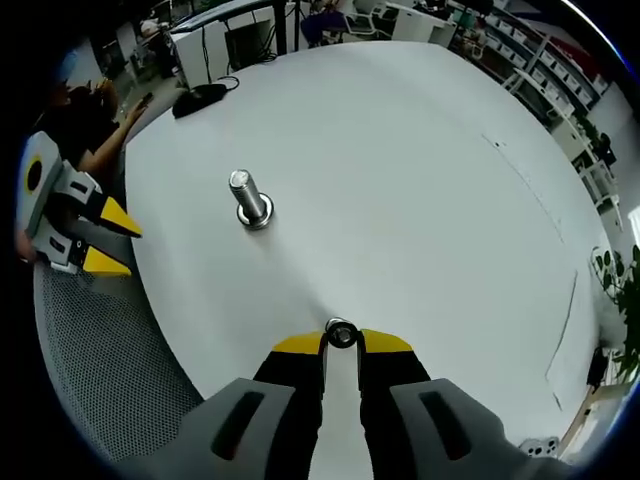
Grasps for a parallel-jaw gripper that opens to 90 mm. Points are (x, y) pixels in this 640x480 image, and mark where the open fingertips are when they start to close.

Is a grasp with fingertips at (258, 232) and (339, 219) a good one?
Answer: No

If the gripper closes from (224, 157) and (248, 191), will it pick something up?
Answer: No

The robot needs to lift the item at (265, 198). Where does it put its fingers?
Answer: [[223, 213], [275, 185]]

